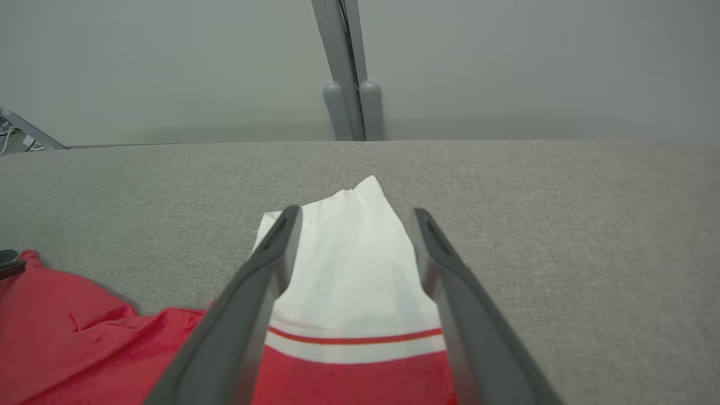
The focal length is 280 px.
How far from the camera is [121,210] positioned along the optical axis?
0.850ft

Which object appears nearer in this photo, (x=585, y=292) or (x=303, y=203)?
(x=585, y=292)

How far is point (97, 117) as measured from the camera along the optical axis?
676 mm

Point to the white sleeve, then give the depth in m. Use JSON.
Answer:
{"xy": [354, 264], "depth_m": 0.189}

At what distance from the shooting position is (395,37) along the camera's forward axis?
41.9 centimetres

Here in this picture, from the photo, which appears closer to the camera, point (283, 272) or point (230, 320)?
point (230, 320)

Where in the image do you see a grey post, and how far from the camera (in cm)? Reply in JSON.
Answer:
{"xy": [343, 67], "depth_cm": 48.1}

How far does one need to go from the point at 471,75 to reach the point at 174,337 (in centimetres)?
50.9

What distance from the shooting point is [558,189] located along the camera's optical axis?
21.0cm

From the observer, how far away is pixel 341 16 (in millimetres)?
414

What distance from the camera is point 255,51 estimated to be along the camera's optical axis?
0.47 meters

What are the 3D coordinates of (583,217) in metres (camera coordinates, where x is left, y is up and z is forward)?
(-0.162, -0.013, 0.194)

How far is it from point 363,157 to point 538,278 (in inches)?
6.58

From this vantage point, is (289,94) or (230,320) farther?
(289,94)

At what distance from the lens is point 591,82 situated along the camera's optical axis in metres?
0.43

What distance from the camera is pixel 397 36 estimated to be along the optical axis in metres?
0.42

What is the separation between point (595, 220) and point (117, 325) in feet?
1.11

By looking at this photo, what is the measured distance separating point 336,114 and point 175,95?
13.74 inches

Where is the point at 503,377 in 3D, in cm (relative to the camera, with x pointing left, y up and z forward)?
(-2.9, -3.6, 5.4)
